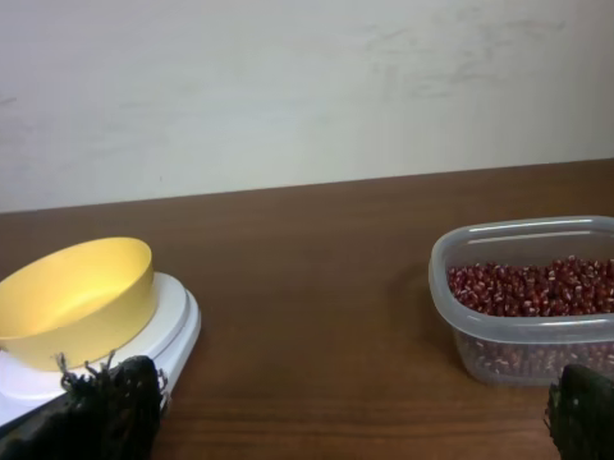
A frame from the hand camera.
Give the straight-line distance between the white scale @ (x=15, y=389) and the tool tip. I need it in inches.

Right now, the white scale is 12.5 in from the gripper tips.

Give the straight-line distance between the pale yellow bowl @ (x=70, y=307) and the tool tip. I need it in inches.

Right now, the pale yellow bowl is 14.1 in from the gripper tips.

